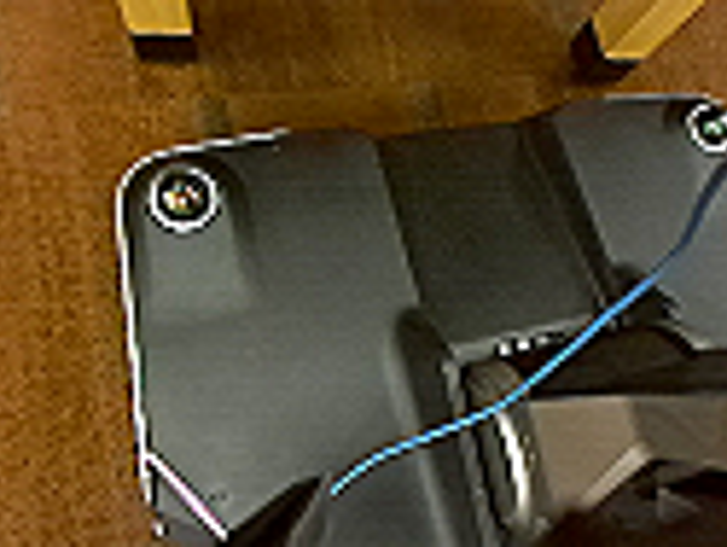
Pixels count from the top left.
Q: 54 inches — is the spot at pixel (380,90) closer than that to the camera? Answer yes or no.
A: yes
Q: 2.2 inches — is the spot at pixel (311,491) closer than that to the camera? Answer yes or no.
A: no
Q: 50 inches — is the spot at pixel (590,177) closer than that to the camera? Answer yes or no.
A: yes
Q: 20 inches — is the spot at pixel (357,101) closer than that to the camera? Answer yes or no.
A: no
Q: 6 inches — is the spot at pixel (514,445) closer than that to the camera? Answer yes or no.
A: no
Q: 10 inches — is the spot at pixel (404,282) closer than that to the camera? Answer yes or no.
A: no
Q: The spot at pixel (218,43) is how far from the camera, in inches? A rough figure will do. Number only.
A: 31
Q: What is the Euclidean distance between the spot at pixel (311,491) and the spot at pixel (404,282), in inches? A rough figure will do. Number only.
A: 13
